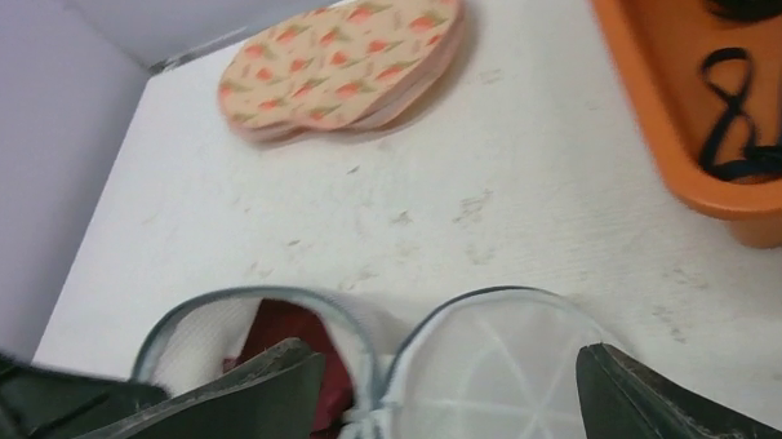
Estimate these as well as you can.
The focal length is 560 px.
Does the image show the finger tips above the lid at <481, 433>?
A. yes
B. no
A

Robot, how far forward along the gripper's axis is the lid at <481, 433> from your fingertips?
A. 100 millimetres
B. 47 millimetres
B

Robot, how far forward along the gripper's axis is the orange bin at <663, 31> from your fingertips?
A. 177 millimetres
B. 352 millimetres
B

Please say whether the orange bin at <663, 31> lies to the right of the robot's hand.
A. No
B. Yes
B

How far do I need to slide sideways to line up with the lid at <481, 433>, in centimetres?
right by 1.6 centimetres

